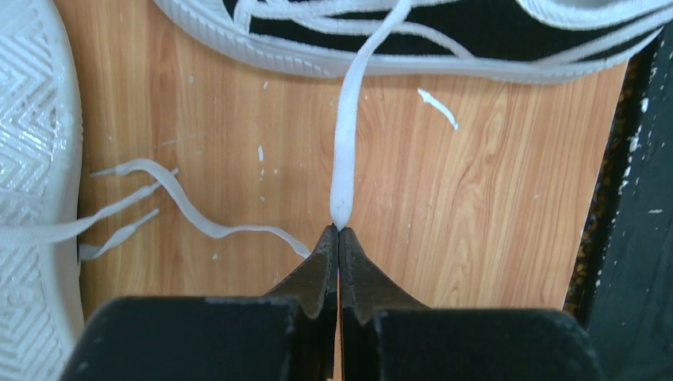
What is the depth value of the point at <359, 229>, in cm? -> 21.4 cm.
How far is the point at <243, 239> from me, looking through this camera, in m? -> 0.210 m.
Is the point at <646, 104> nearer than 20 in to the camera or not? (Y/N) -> Y.
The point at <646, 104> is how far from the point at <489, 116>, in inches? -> 3.9 in.
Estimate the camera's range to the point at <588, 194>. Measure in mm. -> 220 mm.
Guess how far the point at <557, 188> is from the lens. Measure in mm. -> 217 mm.
